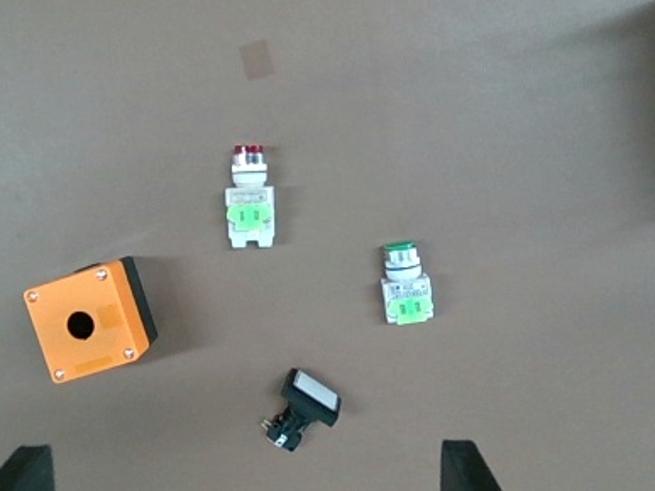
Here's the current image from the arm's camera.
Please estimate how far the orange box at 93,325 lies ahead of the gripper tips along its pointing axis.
34.3 cm
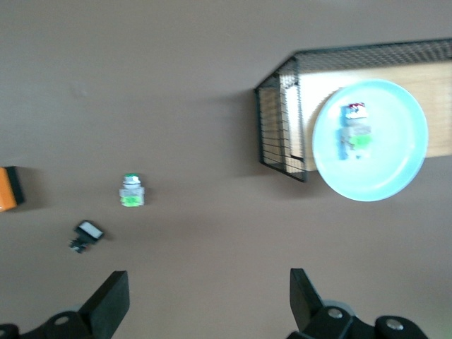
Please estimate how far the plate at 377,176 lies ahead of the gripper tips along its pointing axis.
28.0 cm
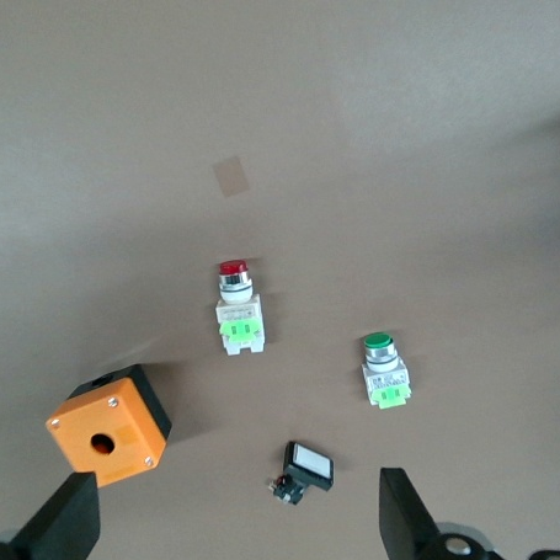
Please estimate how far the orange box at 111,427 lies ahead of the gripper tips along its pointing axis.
23.5 cm
